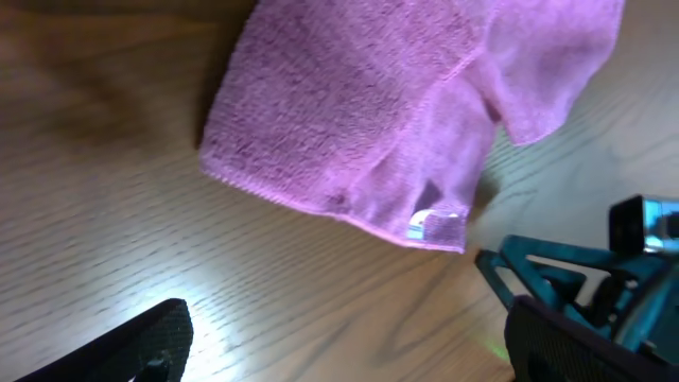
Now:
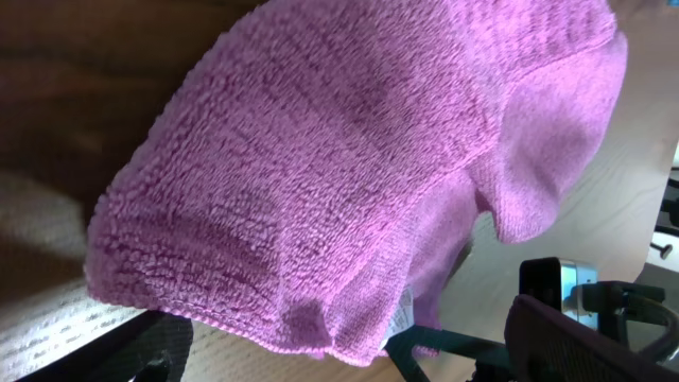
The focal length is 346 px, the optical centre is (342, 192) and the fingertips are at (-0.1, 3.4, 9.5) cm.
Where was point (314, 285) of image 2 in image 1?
[346, 172]
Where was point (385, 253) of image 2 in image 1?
[404, 150]
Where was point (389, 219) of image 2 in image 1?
[407, 120]
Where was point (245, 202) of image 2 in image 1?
[303, 113]
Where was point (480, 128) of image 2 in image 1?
[467, 37]
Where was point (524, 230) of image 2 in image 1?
[531, 130]
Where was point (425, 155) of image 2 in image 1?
[426, 66]
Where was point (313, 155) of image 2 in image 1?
[345, 75]
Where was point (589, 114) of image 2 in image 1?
[593, 23]
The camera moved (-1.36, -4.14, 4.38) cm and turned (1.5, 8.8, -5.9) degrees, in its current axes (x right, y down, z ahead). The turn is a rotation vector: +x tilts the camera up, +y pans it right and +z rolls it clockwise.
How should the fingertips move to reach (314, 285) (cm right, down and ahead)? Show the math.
Match in image 1: (346, 172)
Lens distortion: small
Corrected for the turn = (346, 172) rotated by (-1.5, -8.8, 5.9) degrees = (294, 179)
Shift in y = 179 − 285 = -106 px
Pixels from centre = 179 − 192 = -13 px
Depth = (focal length × move down − pixels from centre × move ahead) / shift = (346 × (-4.14) − (-13) × 4.38) / (-106) = (-1432.44 − (-56.94)) / (-106) = -1375.5 / (-106) = 13.0 cm
Right of the camera = (x − centre x) × depth / focal length = (314 − 342) × 13.0 / 346 = -1.1 cm
Down from the camera = (y − centre y) × depth / focal length = (285 − 192) × 13.0 / 346 = 3.5 cm
Offset = (right, down, depth) − fingertips = (-1.1, 3.5, 13.0) − (-0.1, 3.4, 9.5) = (-1.0, 0.1, 3.5) cm
Between the fingers? no
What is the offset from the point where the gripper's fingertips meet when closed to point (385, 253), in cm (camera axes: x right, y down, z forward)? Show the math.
Match in image 1: (404, 150)
Lens distortion: small
Corrected for the turn = (404, 150) rotated by (-1.5, -8.8, 5.9) degrees = (354, 164)
Shift in y = 164 − 253 = -89 px
Pixels from centre = 164 − 192 = -28 px
Depth = (focal length × move down − pixels from centre × move ahead) / shift = (346 × (-4.14) − (-28) × 4.38) / (-89) = (-1432.44 − (-122.64)) / (-89) = -1309.8 / (-89) = 14.7 cm
Right of the camera = (x − centre x) × depth / focal length = (385 − 342) × 14.7 / 346 = 1.8 cm
Down from the camera = (y − centre y) × depth / focal length = (253 − 192) × 14.7 / 346 = 2.6 cm
Offset = (right, down, depth) − fingertips = (1.8, 2.6, 14.7) − (-0.1, 3.4, 9.5) = (1.9, -0.8, 5.2) cm
Between the fingers? no
